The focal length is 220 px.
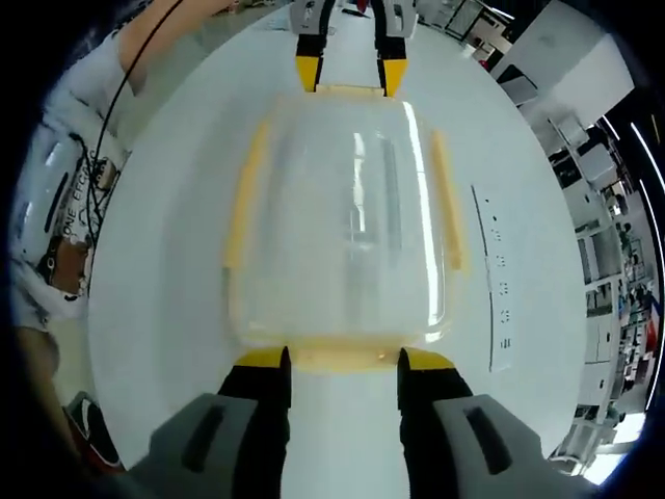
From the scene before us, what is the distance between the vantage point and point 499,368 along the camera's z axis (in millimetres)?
229

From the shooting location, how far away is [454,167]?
1.009 feet

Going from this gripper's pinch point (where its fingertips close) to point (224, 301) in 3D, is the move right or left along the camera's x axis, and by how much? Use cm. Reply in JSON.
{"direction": "left", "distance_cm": 12.4}

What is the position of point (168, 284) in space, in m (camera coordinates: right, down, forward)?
(-0.181, 0.032, 0.171)

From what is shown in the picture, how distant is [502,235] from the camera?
0.29 m

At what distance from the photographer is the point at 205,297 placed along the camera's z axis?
0.586 feet

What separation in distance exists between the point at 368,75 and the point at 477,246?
394 mm

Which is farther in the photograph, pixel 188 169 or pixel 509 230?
pixel 509 230

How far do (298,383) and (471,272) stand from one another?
0.25 m

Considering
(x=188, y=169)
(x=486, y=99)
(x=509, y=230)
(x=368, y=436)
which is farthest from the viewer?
(x=486, y=99)

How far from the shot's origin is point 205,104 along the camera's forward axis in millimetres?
239

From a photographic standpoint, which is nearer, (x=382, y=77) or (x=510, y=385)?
(x=382, y=77)

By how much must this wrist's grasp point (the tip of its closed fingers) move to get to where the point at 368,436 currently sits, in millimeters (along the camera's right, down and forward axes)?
(15, 140, 45)

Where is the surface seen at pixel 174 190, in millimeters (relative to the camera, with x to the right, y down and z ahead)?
(-204, -76, 196)

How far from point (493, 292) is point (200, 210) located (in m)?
0.39

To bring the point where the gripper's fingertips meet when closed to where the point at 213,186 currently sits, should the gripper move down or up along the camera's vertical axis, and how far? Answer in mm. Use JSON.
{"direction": "up", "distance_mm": 132}

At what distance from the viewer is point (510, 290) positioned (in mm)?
269

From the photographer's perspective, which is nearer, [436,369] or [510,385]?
[436,369]

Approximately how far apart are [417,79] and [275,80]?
13.48 inches

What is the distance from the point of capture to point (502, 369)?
0.754ft

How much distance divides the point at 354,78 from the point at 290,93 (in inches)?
5.69

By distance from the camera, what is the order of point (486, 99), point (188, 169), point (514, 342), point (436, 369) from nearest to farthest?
point (436, 369) → point (188, 169) → point (514, 342) → point (486, 99)

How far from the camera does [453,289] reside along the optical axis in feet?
0.80

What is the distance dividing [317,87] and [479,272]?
29.3cm

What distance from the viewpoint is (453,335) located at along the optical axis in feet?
0.74

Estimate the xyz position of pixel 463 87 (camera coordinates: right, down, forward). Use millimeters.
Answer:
(381, -528, 467)

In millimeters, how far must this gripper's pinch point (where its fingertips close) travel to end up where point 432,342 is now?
134
